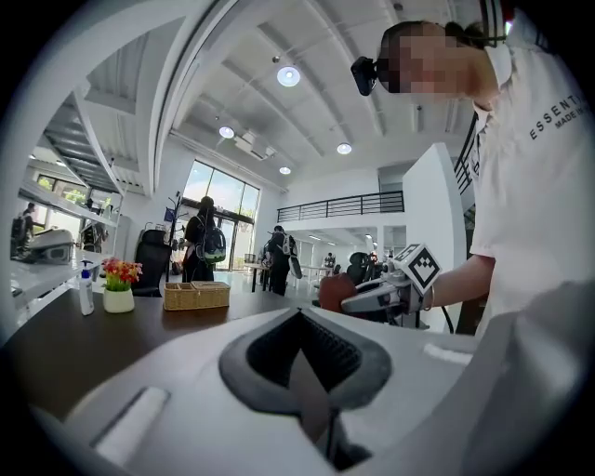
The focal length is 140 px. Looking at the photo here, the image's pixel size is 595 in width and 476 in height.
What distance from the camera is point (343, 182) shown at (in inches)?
222.83

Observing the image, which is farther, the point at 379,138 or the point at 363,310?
the point at 379,138

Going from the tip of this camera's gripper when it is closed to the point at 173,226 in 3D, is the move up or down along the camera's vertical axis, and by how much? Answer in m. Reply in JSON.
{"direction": "up", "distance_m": 0.231}

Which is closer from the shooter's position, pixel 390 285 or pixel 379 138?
pixel 390 285

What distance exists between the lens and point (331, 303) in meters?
0.249

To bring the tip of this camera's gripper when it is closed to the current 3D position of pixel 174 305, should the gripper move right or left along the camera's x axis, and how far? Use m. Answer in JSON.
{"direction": "left", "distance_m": 0.531}

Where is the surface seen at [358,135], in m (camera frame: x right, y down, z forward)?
(2.493, -4.216, 4.741)

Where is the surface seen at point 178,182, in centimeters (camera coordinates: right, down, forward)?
(-460.4, -212.1, 422.1)

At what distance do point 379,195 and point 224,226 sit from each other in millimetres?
6637

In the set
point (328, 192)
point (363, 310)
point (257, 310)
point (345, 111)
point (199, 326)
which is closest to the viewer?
point (363, 310)

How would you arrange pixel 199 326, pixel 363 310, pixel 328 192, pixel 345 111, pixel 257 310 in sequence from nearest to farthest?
pixel 363 310 → pixel 199 326 → pixel 257 310 → pixel 345 111 → pixel 328 192

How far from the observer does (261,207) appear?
6957 millimetres

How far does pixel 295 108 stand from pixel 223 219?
5.410 metres

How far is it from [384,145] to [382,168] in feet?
3.386

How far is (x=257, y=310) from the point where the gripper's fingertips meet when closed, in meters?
0.670

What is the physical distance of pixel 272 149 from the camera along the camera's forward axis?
18.048 feet

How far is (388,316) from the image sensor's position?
20.9 cm

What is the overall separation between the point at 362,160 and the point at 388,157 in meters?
1.071

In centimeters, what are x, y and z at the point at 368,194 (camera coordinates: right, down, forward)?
(273.8, -165.9, 495.4)

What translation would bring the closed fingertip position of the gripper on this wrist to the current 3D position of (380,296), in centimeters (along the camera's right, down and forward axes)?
(13.6, 4.8, 10.2)

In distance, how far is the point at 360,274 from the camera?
1625 millimetres

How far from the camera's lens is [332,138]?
5016 millimetres

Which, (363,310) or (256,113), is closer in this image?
(363,310)

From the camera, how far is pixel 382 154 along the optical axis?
4.640 meters

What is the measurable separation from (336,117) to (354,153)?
5.796ft

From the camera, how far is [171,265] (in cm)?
386.2

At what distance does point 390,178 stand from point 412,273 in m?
6.096
